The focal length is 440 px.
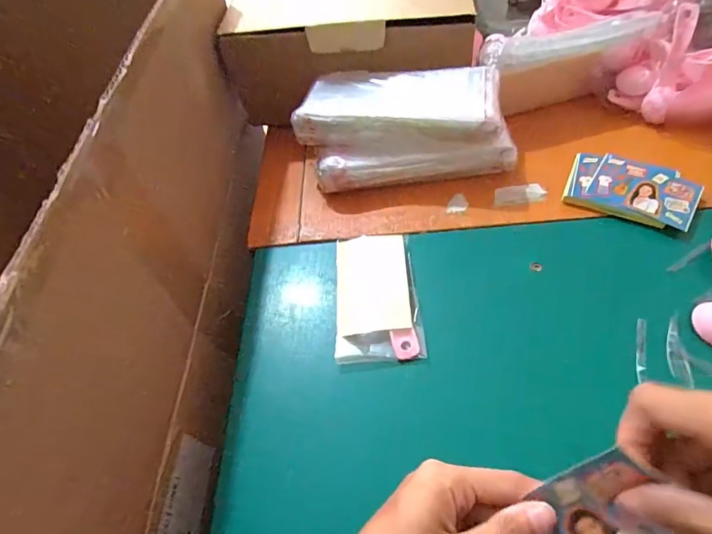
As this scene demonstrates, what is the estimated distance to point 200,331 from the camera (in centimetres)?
40.7

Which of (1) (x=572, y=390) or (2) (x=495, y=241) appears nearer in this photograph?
(1) (x=572, y=390)

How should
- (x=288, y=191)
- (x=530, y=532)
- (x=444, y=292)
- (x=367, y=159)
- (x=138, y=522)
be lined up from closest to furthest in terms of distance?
(x=530, y=532) < (x=138, y=522) < (x=444, y=292) < (x=367, y=159) < (x=288, y=191)

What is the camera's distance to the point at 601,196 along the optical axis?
0.391 m

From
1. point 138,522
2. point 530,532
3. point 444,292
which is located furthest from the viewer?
point 444,292

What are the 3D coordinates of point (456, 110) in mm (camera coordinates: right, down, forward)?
(91, -142, 388)

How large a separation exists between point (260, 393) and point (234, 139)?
0.935 ft

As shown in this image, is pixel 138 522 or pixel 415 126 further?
pixel 415 126

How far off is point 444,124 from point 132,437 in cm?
34.5

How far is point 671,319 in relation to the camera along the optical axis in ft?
1.059

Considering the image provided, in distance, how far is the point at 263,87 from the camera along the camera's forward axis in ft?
1.599

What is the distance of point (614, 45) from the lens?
446 millimetres

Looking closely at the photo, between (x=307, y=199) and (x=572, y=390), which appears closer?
(x=572, y=390)

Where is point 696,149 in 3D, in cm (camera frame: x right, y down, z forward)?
(35.5, -12.3, 42.0)

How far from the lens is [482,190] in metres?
0.429

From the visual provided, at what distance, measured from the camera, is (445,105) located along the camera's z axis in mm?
393

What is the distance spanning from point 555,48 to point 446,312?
287 mm

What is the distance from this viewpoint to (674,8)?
406 millimetres

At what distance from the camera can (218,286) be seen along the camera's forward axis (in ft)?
1.442

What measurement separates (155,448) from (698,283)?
0.445m

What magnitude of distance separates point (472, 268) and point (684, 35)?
329mm

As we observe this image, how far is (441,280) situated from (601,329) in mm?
136

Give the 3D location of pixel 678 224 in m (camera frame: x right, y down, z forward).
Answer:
(0.288, -0.038, 0.362)
